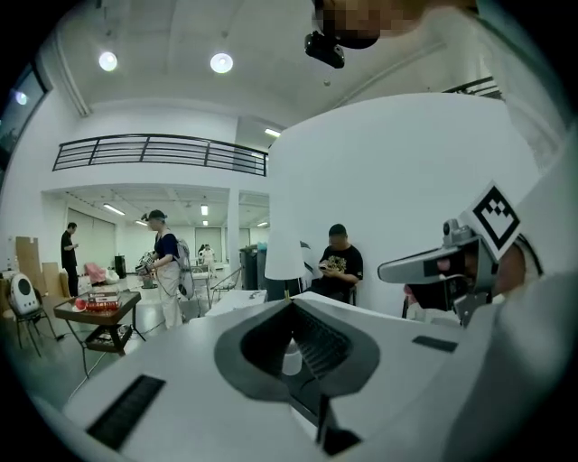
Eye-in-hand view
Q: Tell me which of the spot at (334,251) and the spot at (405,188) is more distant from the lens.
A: The spot at (334,251).
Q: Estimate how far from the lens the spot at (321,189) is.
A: 194 centimetres.
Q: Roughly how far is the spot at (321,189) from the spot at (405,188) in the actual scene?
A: 113 centimetres.
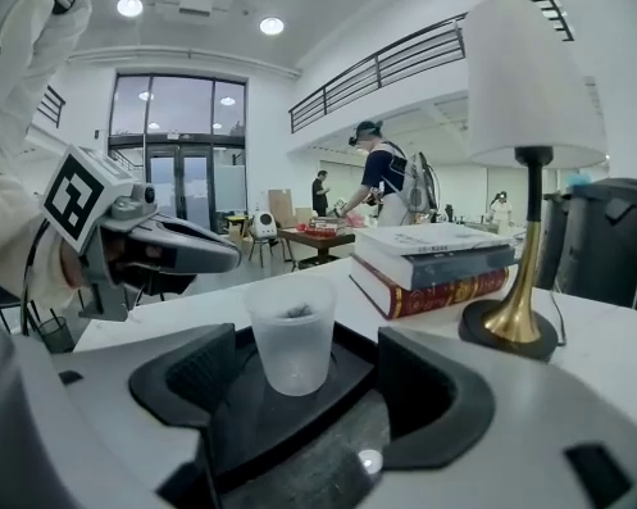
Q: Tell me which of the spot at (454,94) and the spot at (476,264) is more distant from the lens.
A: The spot at (454,94).
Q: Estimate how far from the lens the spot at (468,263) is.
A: 25 centimetres.
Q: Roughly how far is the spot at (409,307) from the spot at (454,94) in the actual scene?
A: 362 centimetres.
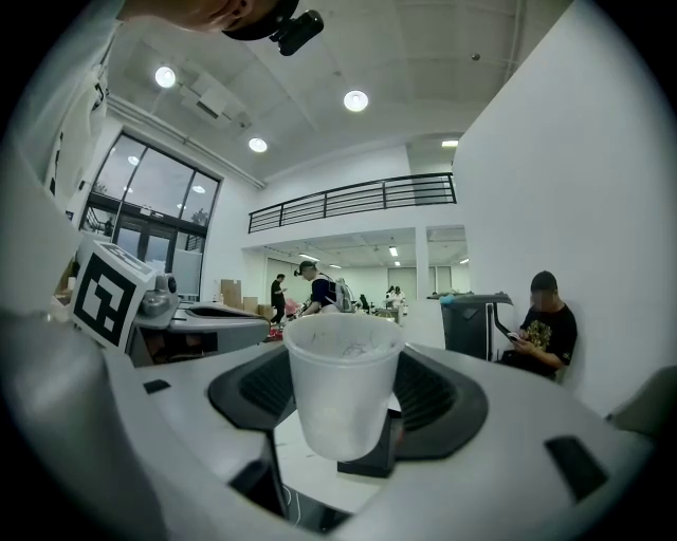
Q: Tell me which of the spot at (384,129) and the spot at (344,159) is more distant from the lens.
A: The spot at (344,159).
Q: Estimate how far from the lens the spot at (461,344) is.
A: 119 centimetres.
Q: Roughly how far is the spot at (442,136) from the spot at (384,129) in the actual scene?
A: 171 centimetres.
